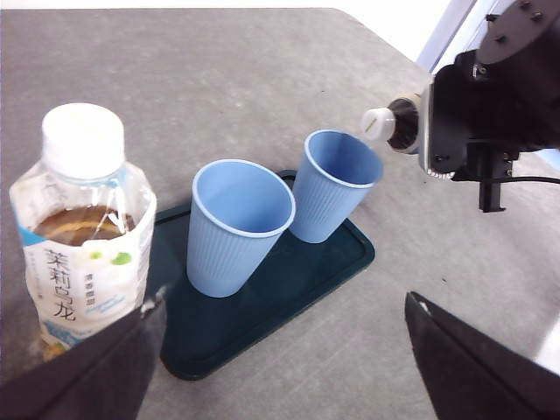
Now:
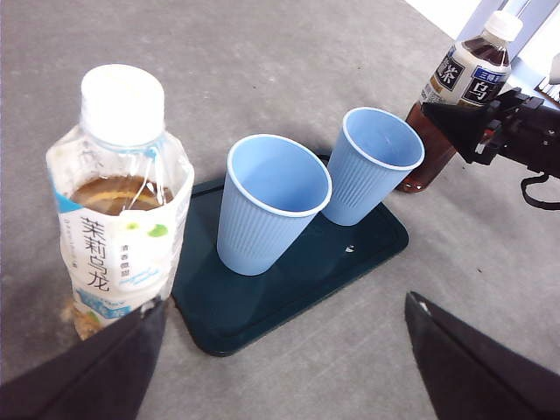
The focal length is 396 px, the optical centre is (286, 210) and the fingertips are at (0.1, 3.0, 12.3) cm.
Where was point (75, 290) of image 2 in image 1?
[42, 321]
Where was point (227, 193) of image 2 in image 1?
[193, 218]
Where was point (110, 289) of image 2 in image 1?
[77, 318]
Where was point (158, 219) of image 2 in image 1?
[121, 247]
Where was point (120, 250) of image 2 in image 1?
[84, 279]
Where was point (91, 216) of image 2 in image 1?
[54, 248]
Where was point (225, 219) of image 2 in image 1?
[193, 243]
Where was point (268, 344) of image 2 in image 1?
[240, 365]
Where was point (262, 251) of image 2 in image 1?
[230, 272]
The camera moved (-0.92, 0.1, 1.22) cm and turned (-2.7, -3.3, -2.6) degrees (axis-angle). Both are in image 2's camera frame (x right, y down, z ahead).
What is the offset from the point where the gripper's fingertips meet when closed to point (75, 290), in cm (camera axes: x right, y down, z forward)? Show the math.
In image 1: (42, 321)
Lens distortion: small
Without the rotation = (42, 321) rotated by (2.7, 3.3, 2.6) degrees = (71, 288)
Disparity in x = 71 - 75 = -4 px, too small to triangulate
Depth ~ 23.0 cm
Right of the camera ~ -12.1 cm
Down from the camera ~ 4.6 cm
Offset = (right, down, depth) - fingertips = (-12.1, 4.6, 23.0) - (0.1, 3.0, 12.3) = (-12.2, 1.6, 10.7) cm
Between the fingers? no
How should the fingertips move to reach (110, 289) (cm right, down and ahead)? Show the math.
In image 1: (77, 318)
Lens distortion: small
Without the rotation = (77, 318) rotated by (2.7, 3.3, 2.6) degrees = (103, 287)
Disparity in x = 103 - 110 = -7 px, too small to triangulate
Depth ~ 21.1 cm
Right of the camera = (x - centre x) * depth / focal length = (110 - 286) * 21.1 / 396 = -9.4 cm
Down from the camera = (y - centre y) * depth / focal length = (289 - 210) * 21.1 / 396 = 4.2 cm
Offset = (right, down, depth) - fingertips = (-9.4, 4.2, 21.1) - (0.1, 3.0, 12.3) = (-9.5, 1.2, 8.8) cm
Between the fingers? no
